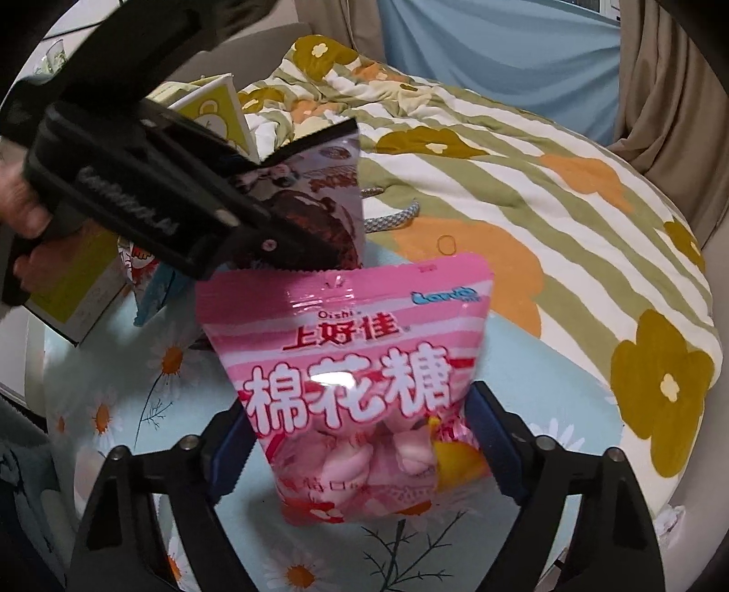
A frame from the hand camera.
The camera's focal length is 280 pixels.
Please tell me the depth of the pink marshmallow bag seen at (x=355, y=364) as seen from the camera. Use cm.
About 8.4 centimetres.
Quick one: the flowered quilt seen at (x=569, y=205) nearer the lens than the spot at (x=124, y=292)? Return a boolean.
False
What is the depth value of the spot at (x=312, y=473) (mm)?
About 73 millimetres.
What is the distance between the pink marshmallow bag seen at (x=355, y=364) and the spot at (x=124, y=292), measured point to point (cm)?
About 26.8 centimetres.
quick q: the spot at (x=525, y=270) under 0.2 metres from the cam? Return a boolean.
False
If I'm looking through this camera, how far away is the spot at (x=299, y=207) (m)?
About 0.115 metres.
